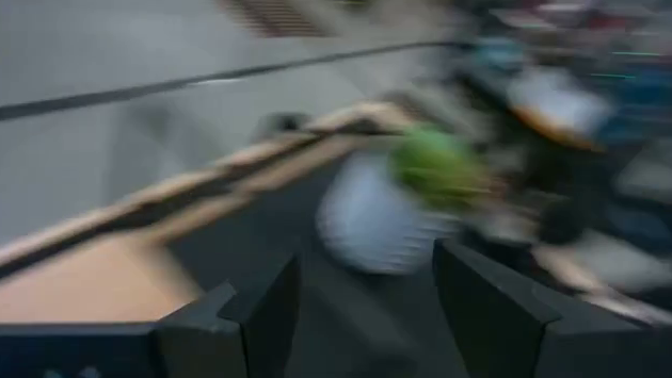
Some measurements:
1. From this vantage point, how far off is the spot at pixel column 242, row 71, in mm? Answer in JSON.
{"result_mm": 2143}
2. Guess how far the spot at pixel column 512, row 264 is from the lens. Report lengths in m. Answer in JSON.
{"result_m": 0.573}
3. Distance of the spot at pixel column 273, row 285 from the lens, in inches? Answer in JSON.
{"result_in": 3.0}
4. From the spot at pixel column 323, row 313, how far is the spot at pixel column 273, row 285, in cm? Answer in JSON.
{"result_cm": 31.2}
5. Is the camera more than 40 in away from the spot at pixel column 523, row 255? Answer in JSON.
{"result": false}
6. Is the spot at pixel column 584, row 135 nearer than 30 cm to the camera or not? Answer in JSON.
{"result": false}
